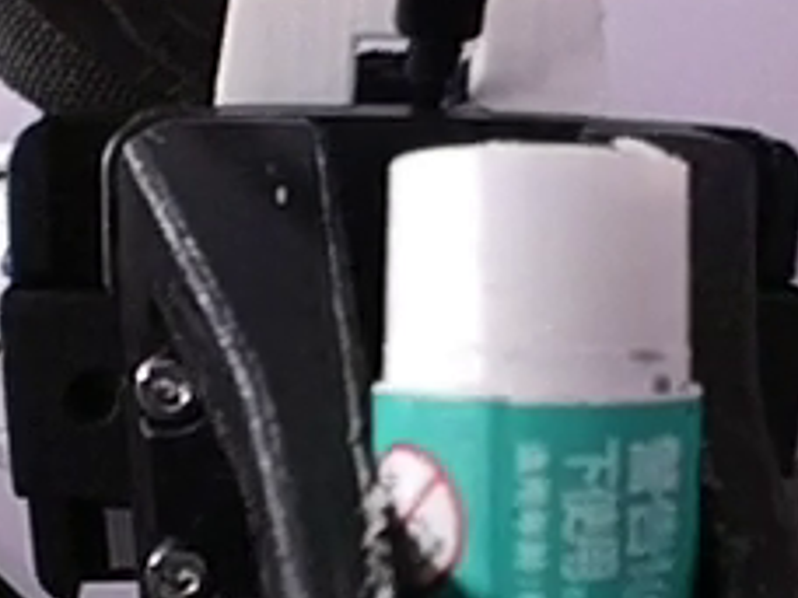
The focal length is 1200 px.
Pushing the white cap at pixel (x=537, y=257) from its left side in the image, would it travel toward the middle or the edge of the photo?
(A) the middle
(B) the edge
B

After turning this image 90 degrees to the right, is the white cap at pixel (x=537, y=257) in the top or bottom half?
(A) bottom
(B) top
A

